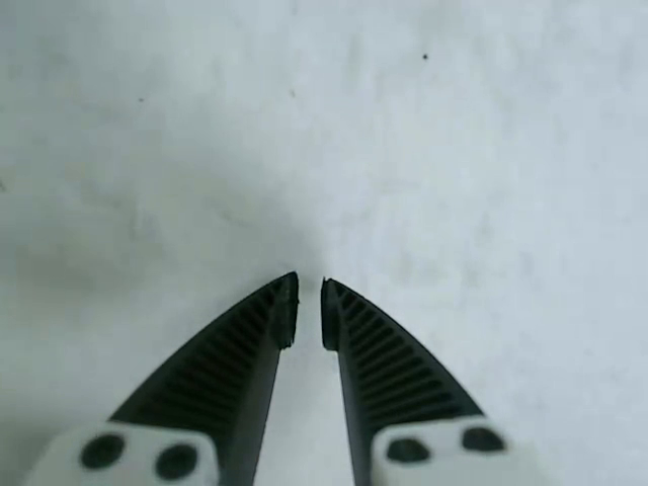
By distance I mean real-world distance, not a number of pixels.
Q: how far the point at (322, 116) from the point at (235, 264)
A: 51 mm.
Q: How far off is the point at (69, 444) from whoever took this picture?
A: 74 mm.
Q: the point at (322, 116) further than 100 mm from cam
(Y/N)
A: Y.
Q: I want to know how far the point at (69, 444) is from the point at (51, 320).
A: 80 mm.
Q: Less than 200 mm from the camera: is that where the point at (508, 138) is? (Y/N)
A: Y.
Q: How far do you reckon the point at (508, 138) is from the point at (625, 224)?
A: 52 mm.
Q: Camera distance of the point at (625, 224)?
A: 151 mm.
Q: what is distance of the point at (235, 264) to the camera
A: 140 mm.
